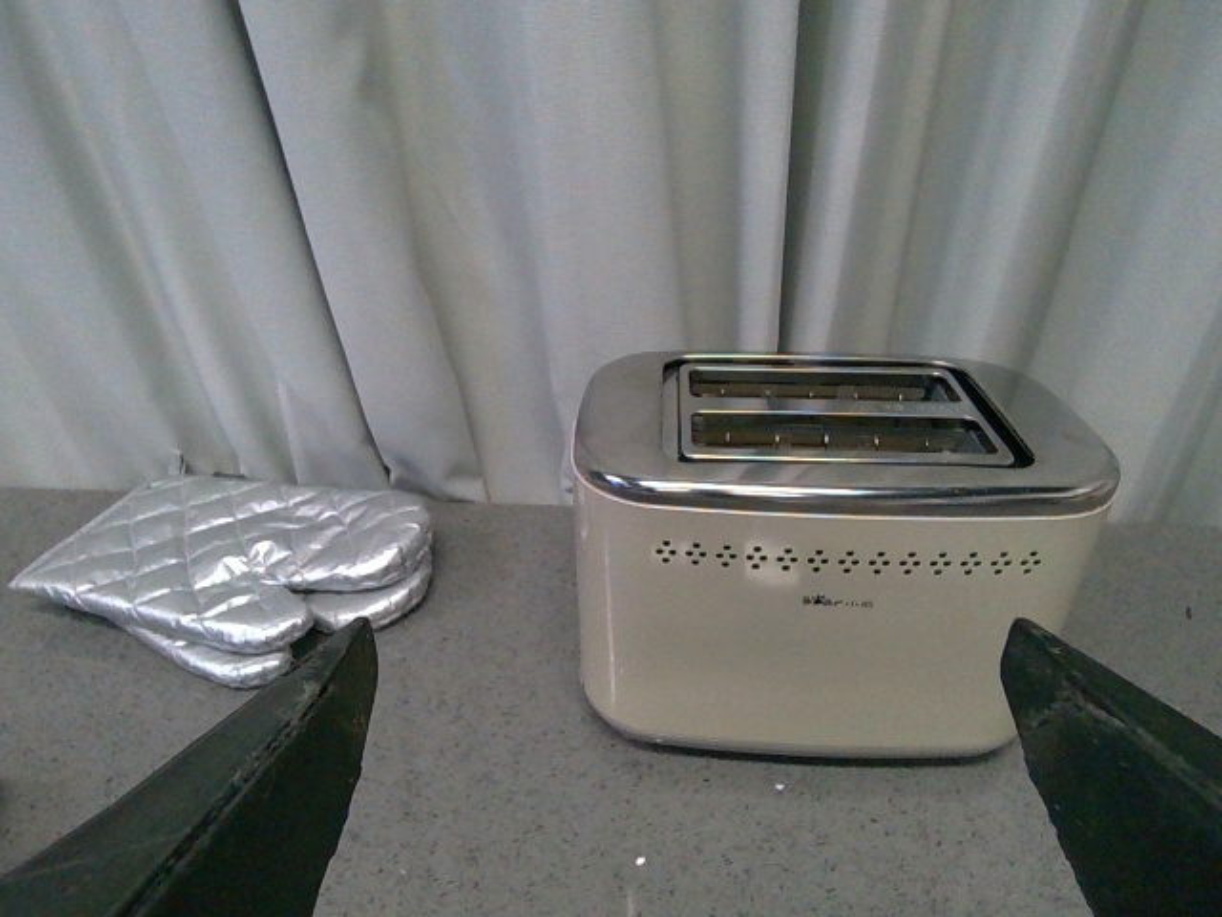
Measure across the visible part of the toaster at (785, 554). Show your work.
Real size ≈ 22.7 cm
Edges: (577, 551), (1087, 560)
Apparent size = √((1087 - 577)² + (560 - 551)²) = 510 px
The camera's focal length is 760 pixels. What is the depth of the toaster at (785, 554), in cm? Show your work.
Depth = focal length · real size / apparent size = 760 · 22.7 / 510 = 33.8 cm
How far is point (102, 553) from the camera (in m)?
0.511
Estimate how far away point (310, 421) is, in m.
0.596
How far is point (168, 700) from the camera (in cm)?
45.4
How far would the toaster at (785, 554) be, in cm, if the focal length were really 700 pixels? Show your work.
Depth = focal length · real size / apparent size = 700 · 22.7 / 510 = 31.2 cm
